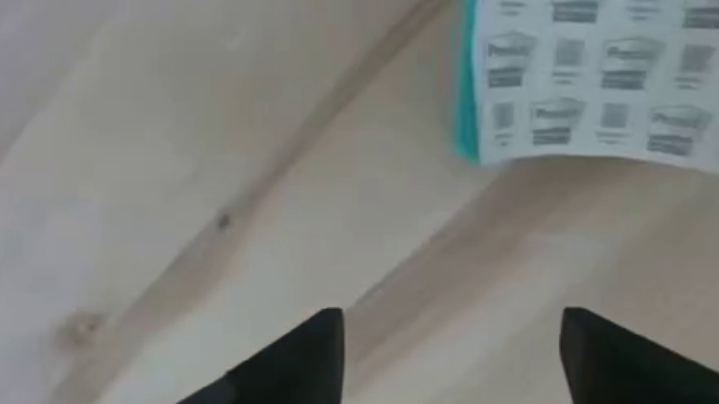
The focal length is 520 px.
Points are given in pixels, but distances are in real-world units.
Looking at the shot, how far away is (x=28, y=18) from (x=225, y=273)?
0.074 meters

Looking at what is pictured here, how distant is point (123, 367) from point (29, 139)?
7.3 centimetres

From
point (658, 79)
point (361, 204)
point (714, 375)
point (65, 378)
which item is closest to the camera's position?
point (714, 375)

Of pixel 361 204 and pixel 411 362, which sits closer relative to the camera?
pixel 361 204

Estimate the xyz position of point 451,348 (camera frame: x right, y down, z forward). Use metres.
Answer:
(0.030, 0.047, 0.164)

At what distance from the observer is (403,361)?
166mm

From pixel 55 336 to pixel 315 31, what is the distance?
11.6cm

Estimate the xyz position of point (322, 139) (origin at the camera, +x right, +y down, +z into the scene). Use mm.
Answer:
(-9, -15, 134)

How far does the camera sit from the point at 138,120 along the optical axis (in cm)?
13.1

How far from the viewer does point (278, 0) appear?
12.0 cm

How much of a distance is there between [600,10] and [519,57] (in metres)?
0.019

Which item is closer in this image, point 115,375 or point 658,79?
point 658,79

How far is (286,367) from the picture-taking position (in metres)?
0.077

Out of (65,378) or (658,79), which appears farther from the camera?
(65,378)

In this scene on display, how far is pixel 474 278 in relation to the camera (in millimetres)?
153

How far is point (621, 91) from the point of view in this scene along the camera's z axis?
0.390 feet

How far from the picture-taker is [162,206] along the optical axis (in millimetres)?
141

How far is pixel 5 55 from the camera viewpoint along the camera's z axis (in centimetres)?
12.5

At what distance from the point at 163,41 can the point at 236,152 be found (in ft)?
0.096

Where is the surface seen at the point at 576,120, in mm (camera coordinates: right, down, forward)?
(52, -20, 123)

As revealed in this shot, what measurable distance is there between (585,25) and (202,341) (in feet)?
0.443

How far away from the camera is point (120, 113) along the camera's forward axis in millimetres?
130

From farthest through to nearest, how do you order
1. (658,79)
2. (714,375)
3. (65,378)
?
(65,378), (658,79), (714,375)
